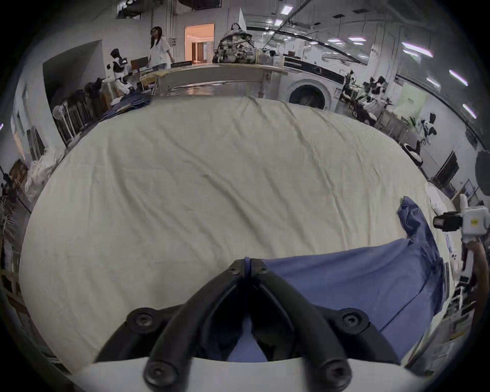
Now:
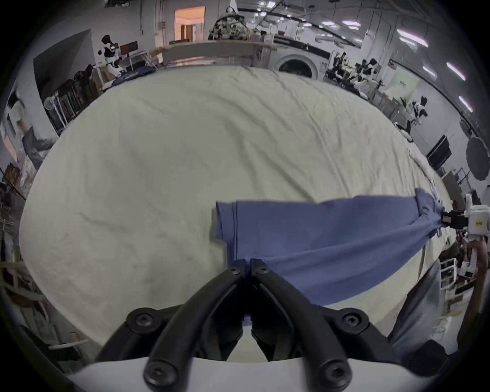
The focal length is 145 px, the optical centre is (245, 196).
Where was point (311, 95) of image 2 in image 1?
[334, 150]
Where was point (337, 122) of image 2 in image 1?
[367, 203]
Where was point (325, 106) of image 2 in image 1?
[352, 170]
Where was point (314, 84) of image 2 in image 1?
[333, 124]
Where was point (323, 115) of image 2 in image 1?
[351, 194]
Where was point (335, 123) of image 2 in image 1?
[365, 206]
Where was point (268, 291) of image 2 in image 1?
on the gripper
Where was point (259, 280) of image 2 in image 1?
on the gripper
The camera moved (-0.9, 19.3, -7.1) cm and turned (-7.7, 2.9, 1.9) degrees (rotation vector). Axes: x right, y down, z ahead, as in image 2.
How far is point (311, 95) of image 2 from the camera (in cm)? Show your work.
Same point in image 1: (334, 150)
Lens distortion: too large to triangulate
Estimated depth ~ 43.9 cm
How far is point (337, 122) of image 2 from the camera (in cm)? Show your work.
Same point in image 1: (367, 203)
Lens distortion: too large to triangulate
Estimated depth ~ 34.6 cm
